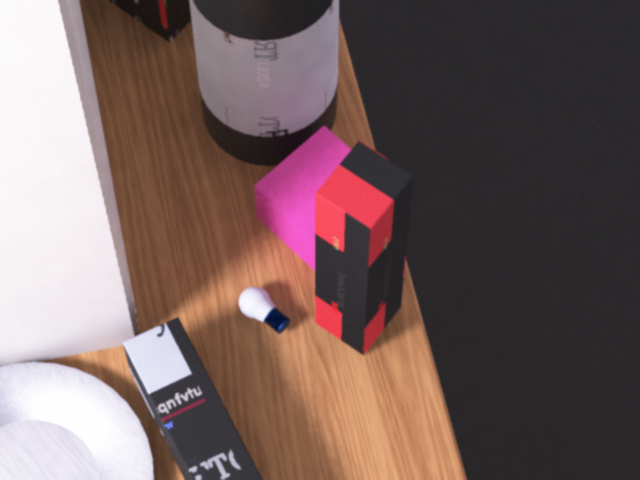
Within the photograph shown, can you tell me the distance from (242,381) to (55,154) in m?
0.270

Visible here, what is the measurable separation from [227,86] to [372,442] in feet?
0.756

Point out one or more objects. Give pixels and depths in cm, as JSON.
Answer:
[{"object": "box", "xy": [361, 246], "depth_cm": 103.8}]

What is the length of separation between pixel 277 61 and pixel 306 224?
0.109 m

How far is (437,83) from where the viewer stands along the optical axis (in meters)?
1.975

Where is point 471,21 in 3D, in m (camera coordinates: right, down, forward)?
(0.158, -0.228, 2.007)

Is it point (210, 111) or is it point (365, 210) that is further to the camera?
point (210, 111)

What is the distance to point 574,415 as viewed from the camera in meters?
1.822

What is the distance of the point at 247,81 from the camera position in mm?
1135

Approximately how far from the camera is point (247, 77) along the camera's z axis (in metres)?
1.130

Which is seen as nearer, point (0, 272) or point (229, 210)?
point (0, 272)

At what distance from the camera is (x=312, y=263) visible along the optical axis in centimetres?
119.2

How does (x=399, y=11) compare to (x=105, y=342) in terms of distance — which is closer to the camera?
(x=105, y=342)

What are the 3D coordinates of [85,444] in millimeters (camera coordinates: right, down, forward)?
(-140, 122, 1147)

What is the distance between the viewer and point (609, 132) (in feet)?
6.401

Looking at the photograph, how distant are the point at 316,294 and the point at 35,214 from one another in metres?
0.210

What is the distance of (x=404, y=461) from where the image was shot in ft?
3.761

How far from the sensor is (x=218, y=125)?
3.965 feet
